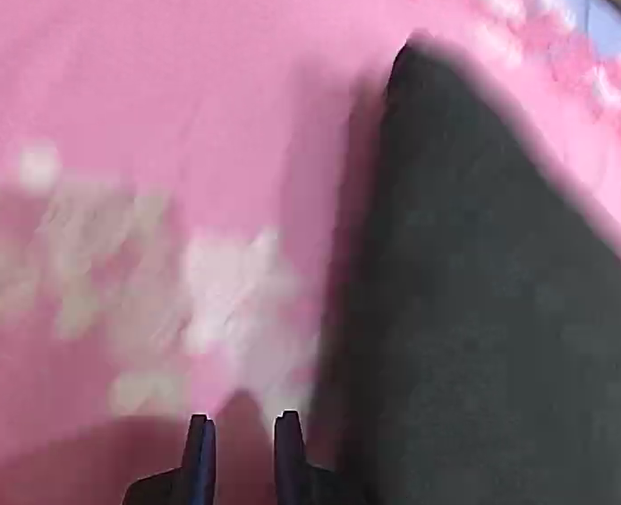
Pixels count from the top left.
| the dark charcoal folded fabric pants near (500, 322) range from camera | 18 cm |
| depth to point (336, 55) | 22 cm |
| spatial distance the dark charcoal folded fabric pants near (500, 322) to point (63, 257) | 14 cm |
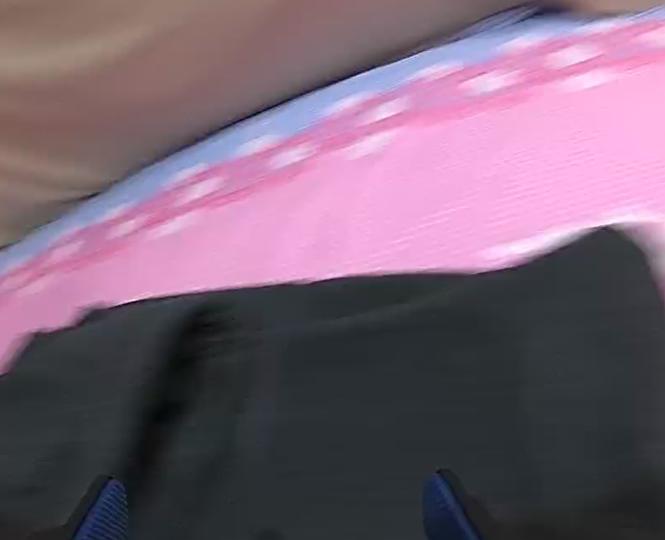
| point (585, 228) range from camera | 25 cm |
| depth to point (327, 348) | 23 cm |
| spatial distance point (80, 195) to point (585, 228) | 65 cm |
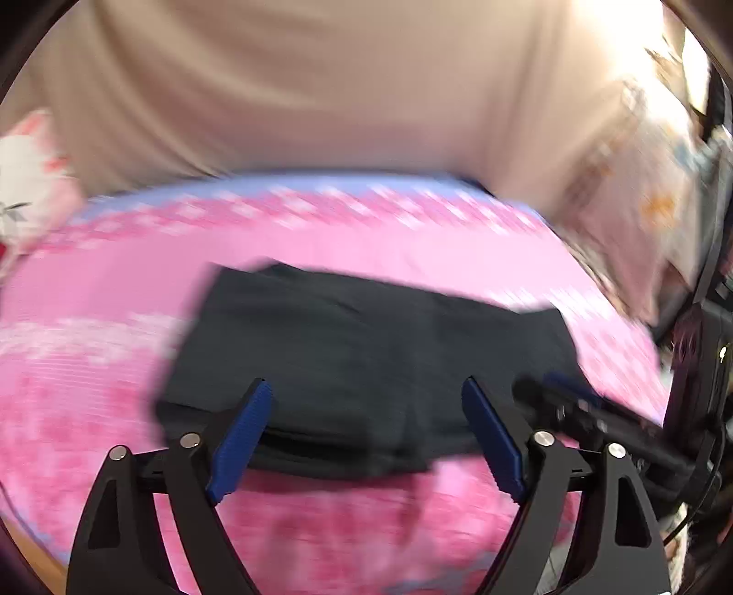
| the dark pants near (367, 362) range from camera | 23 cm |
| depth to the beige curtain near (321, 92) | 36 cm |
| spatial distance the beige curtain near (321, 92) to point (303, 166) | 17 cm |
